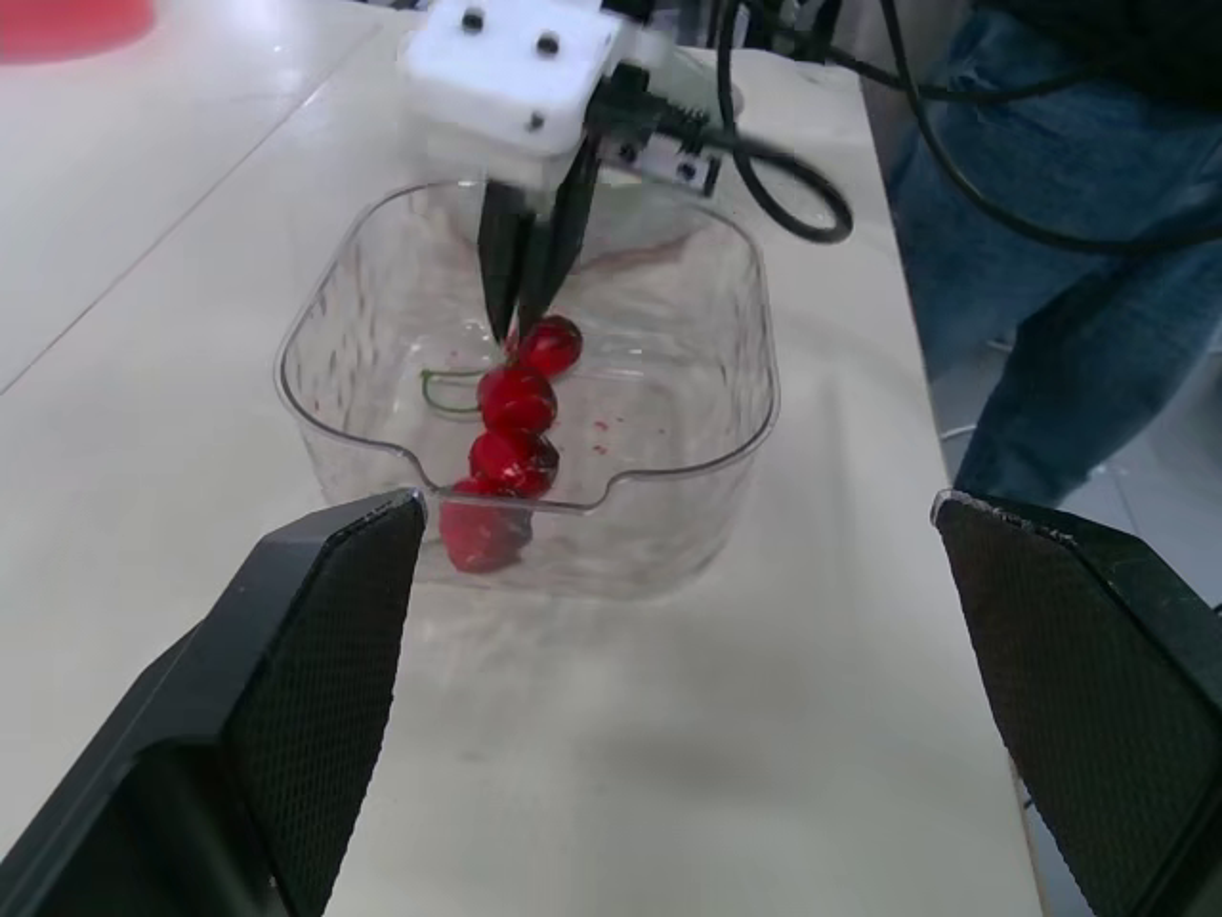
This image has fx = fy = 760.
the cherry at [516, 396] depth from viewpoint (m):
0.27
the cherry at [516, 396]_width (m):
0.03
